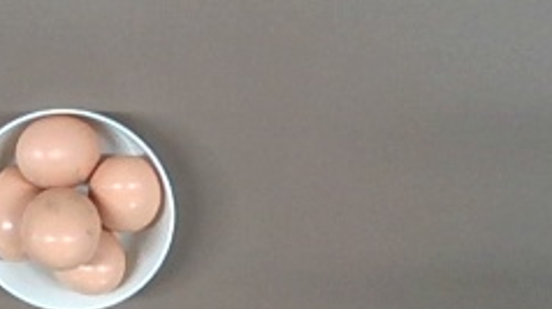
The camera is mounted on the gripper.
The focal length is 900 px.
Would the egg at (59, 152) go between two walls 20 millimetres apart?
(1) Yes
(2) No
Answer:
2
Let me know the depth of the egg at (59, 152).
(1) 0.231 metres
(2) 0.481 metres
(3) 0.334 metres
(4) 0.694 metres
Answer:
2
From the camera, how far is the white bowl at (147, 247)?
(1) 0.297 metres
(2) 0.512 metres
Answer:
2
